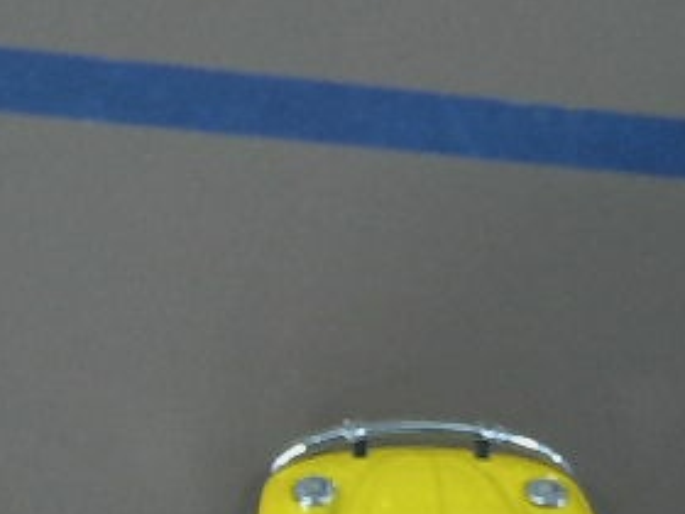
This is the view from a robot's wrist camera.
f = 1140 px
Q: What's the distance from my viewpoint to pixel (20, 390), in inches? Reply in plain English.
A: The camera is separated from pixel (20, 390) by 6.9 in.
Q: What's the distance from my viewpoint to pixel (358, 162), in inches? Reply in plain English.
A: The camera is separated from pixel (358, 162) by 7.3 in.
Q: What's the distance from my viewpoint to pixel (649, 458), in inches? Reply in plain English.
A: The camera is separated from pixel (649, 458) by 7.5 in.
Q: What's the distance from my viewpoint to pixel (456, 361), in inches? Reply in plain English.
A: The camera is separated from pixel (456, 361) by 7.3 in.
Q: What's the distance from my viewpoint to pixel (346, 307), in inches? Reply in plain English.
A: The camera is separated from pixel (346, 307) by 7.2 in.
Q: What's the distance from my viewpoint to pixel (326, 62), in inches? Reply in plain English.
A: The camera is separated from pixel (326, 62) by 7.3 in.
